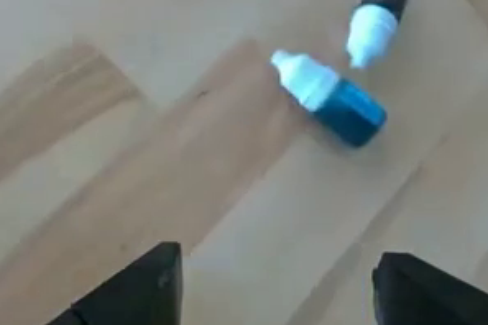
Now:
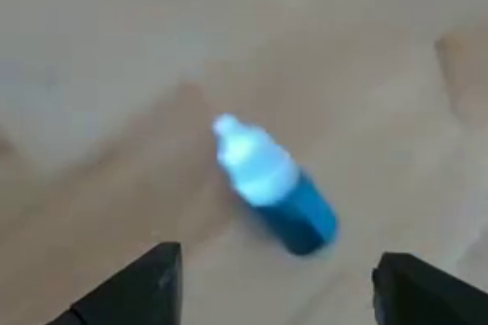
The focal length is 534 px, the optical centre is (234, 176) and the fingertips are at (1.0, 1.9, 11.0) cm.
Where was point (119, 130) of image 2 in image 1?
[209, 70]
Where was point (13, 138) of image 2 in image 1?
[134, 90]
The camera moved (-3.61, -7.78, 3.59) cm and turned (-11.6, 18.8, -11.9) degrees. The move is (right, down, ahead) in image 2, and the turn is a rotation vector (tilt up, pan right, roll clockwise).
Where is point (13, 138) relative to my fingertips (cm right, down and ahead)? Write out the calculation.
Same point in image 1: (134, 90)
Lens distortion: small
Corrected for the turn = (134, 90) rotated by (11.6, -18.8, 11.9) degrees = (-42, -89)
Disparity in y = -89 - 138 = -227 px
Pixels from centre = -89 - 176 = -265 px
Depth = (focal length · move down - pixels from centre · move ahead) / disparity = (534 · (-7.78) - (-265) · 3.59) / (-227) = (-4154.52 - (-951.35)) / (-227) = -3203.17 / (-227) = 14.1 cm
Right of the camera = (x - centre x) · depth / focal length = (13 - 234) · 14.1 / 534 = -5.8 cm
Down from the camera = (y - centre y) · depth / focal length = (138 - 176) · 14.1 / 534 = -1.0 cm
Offset = (right, down, depth) - fingertips = (-5.8, -1.0, 14.1) - (1.0, 1.9, 11.0) = (-6.8, -2.9, 3.1) cm
If I closed now, would that point be between the fingertips? no
